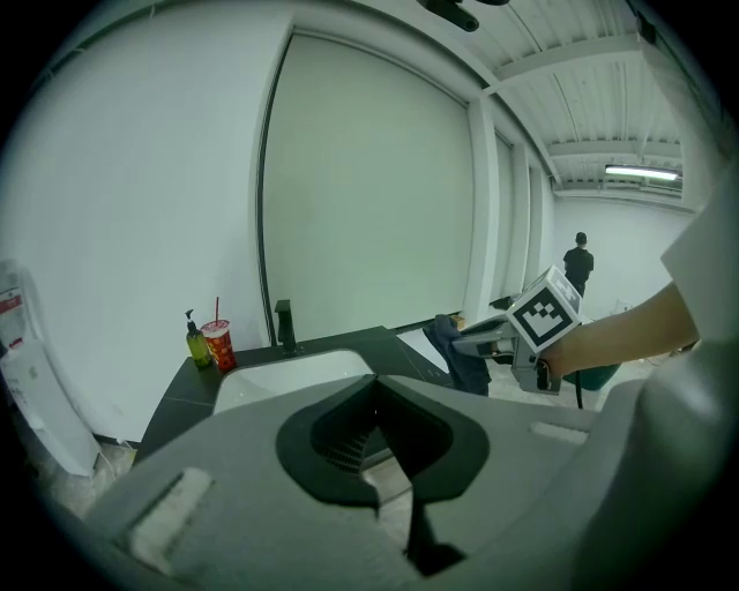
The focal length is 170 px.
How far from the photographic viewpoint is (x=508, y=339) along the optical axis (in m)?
0.198

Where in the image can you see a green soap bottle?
[195,343]

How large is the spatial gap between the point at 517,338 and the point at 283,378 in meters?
0.567

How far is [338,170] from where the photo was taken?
29.12 inches

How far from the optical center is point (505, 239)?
1.640 m

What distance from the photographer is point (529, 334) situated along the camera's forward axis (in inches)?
6.31

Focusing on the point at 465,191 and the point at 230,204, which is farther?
the point at 465,191

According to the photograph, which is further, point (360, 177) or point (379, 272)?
point (379, 272)

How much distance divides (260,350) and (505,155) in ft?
9.036

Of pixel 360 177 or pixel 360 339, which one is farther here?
pixel 360 177

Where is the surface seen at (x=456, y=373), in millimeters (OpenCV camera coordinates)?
(144, 134, 257)

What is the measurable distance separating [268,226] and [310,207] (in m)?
0.209

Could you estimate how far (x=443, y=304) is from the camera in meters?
1.323

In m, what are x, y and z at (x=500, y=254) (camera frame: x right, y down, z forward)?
(1.456, -0.434, 1.652)

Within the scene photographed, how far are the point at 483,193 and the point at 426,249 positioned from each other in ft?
2.405

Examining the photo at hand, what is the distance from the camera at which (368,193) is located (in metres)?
0.838

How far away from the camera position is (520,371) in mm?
180

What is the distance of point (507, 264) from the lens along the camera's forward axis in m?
1.783
